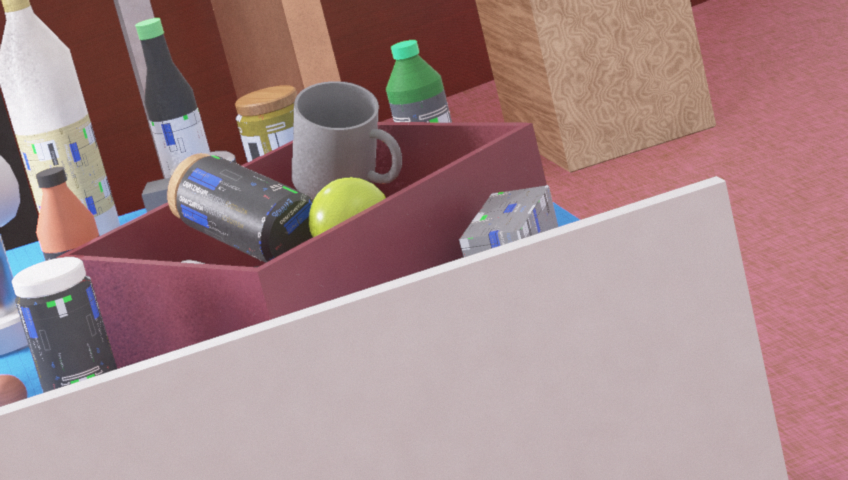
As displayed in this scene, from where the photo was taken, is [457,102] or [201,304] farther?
[457,102]

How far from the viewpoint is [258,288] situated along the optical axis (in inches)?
86.60

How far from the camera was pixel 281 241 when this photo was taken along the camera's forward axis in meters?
2.353

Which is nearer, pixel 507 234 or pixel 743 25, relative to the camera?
pixel 507 234

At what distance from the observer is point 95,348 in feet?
7.375

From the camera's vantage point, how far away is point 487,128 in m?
2.488

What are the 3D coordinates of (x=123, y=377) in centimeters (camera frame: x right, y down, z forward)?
(-24.6, 11.2, 196.7)

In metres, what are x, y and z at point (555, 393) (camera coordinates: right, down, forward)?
(0.114, 0.133, 2.076)

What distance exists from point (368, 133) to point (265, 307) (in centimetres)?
35.4

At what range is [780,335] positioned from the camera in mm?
3741

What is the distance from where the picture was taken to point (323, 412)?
2022 millimetres

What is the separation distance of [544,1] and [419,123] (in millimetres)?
2230

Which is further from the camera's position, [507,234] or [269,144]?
[269,144]

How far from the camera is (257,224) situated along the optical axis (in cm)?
234.1

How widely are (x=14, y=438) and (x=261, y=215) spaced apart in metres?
0.463

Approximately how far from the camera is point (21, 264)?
2.866m

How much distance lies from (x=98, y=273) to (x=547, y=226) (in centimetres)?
44.3
